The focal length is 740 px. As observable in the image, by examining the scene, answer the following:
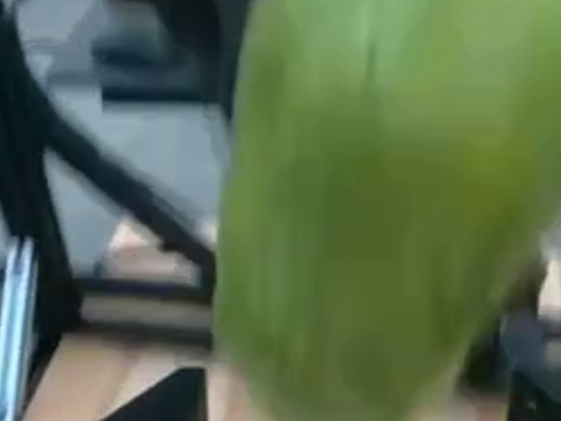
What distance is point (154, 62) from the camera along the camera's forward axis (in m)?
0.96

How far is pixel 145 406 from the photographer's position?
3.44 inches

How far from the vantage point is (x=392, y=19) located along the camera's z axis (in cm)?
8.5

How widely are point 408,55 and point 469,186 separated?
0.02m

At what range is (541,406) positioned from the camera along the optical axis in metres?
0.09

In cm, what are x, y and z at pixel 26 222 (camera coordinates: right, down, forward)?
(-20.1, 1.1, 58.1)

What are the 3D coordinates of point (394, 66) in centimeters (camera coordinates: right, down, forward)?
(1.3, -1.7, 8.7)

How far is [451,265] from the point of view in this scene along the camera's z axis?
9.4cm

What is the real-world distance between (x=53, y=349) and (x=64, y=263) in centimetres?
8.8

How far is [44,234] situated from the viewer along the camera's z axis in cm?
59.5

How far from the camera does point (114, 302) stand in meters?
0.70

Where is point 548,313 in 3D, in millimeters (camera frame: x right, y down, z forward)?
(249, 96, 668)

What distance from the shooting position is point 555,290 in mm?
702

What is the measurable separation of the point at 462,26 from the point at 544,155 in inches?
0.71

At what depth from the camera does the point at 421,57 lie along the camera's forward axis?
0.09 m
